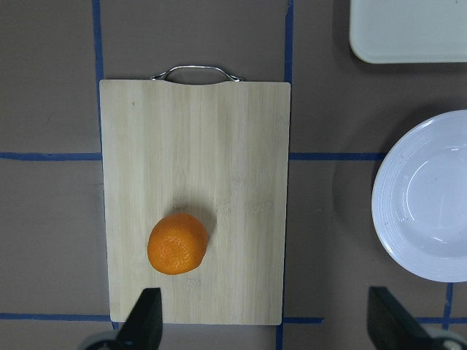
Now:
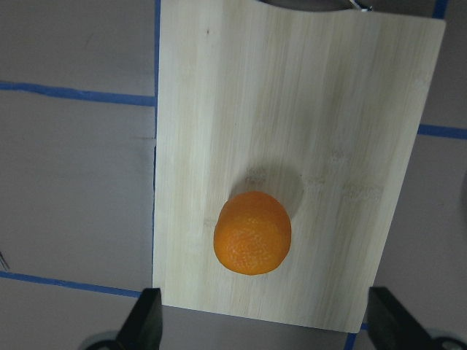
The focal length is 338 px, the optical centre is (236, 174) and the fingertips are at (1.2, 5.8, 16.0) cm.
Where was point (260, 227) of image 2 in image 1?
[178, 234]
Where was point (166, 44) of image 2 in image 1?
[104, 114]
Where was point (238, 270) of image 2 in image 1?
[166, 271]
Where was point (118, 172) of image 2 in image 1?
[77, 213]
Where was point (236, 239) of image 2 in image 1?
[162, 246]
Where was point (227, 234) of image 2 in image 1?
[155, 243]
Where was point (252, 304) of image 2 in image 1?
[192, 310]
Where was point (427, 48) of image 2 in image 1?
[282, 100]
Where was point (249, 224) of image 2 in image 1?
[170, 233]
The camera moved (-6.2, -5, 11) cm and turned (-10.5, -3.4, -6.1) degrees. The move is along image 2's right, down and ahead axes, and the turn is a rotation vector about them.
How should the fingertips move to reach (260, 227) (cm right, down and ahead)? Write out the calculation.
In image 1: (178, 234)
Lens distortion: small
With the camera's turn undone = (178, 234) rotated by (10.5, 3.4, 6.1) degrees = (196, 166)
Disparity in x = 196 - 260 = -64 px
Pixels from centre = 196 - 236 = -40 px
Depth = (focal length · move right - pixels from centre · move ahead) / disparity = (338 · (-6.2) - (-40) · 11) / (-64) = (-2095.6 - (-440)) / (-64) = -1655.6 / (-64) = 25.9 cm
Right of the camera = (x - centre x) · depth / focal length = (260 - 236) · 25.9 / 338 = 1.8 cm
Down from the camera = (y - centre y) · depth / focal length = (227 - 174) · 25.9 / 338 = 4.1 cm
From the fingertips = (right, down, depth) - fingertips = (1.8, 4.1, 25.9) - (1.2, 5.8, 16.0) = (0.6, -1.7, 9.9) cm
If I closed now, would that point be between the fingertips? no
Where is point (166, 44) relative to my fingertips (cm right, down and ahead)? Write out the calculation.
In image 1: (104, 114)
Lens distortion: small
With the camera's turn undone = (104, 114) rotated by (10.5, 3.4, 6.1) degrees = (131, 36)
Disparity in x = 131 - 166 = -35 px
Pixels from centre = 131 - 236 = -105 px
Depth = (focal length · move right - pixels from centre · move ahead) / disparity = (338 · (-6.2) - (-105) · 11) / (-35) = (-2095.6 - (-1155)) / (-35) = -940.6 / (-35) = 26.9 cm
Right of the camera = (x - centre x) · depth / focal length = (166 - 236) · 26.9 / 338 = -5.6 cm
Down from the camera = (y - centre y) · depth / focal length = (44 - 174) · 26.9 / 338 = -10.3 cm
From the fingertips = (right, down, depth) - fingertips = (-5.6, -10.3, 26.9) - (1.2, 5.8, 16.0) = (-6.8, -16.1, 10.9) cm
If I closed now, would that point be between the fingertips? no
